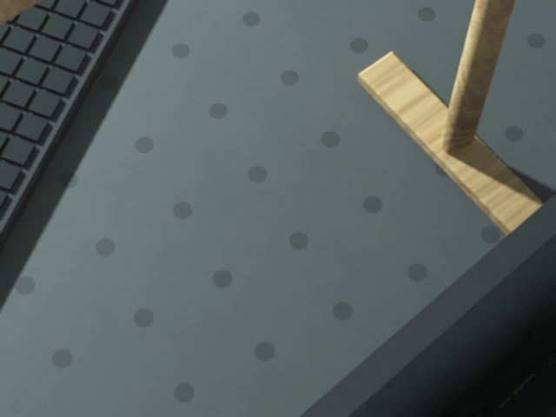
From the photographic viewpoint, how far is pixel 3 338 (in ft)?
2.552

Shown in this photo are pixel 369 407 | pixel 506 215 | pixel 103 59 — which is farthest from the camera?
pixel 103 59

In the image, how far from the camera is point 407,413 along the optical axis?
633 millimetres

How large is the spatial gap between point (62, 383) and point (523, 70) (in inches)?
14.55

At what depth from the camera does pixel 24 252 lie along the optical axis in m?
0.804

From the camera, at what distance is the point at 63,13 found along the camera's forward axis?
34.08 inches

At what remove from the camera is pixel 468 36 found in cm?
72.0

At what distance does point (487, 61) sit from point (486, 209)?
0.122m

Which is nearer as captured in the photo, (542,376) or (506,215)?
(542,376)

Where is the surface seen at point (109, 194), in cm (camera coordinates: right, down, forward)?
(-10.8, -0.9, 82.3)

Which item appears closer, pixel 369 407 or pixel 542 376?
pixel 369 407

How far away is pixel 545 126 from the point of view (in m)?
0.851

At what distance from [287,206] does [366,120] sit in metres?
0.083

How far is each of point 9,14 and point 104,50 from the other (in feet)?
1.499

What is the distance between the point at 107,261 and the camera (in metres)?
0.802

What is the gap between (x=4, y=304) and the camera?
78.8 cm

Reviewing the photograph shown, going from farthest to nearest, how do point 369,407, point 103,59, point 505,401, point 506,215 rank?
point 103,59 → point 506,215 → point 505,401 → point 369,407

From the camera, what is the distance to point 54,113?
83.3 cm

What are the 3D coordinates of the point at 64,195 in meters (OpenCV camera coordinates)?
(-0.136, -0.008, 0.822)

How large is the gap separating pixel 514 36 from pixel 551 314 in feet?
0.745

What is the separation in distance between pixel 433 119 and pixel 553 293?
0.606 ft

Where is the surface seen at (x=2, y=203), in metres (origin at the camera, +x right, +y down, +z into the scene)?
(-0.172, -0.003, 0.801)
